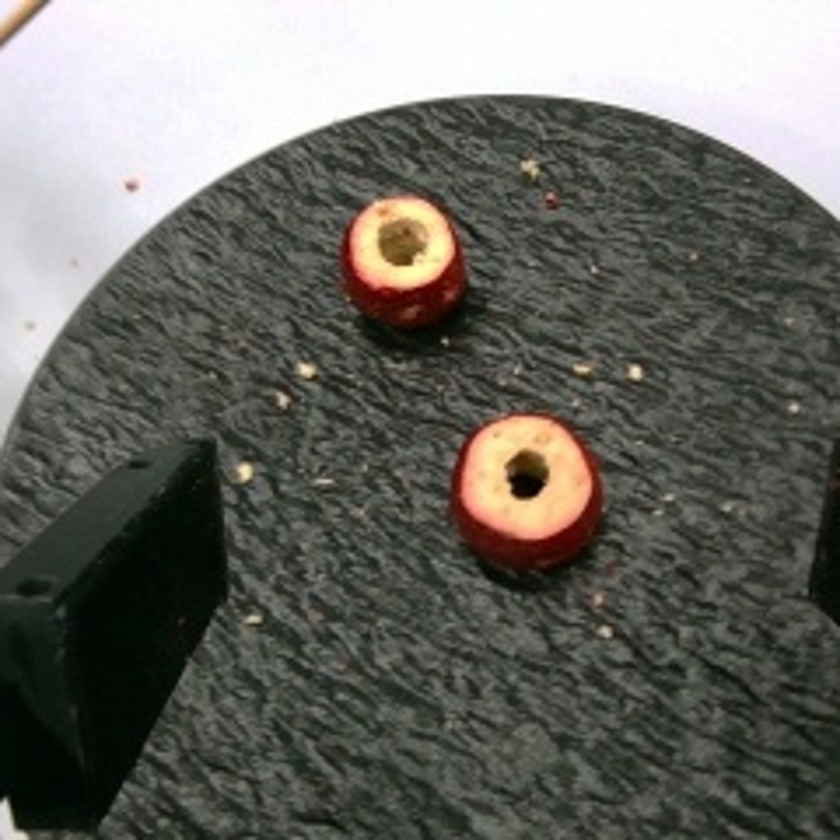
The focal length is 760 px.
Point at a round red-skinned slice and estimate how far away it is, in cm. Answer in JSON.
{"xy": [526, 477], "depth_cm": 15.4}
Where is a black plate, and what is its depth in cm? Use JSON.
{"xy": [428, 705], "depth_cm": 15.1}
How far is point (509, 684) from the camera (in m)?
0.150
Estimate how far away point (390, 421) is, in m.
0.181
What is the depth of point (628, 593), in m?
0.154
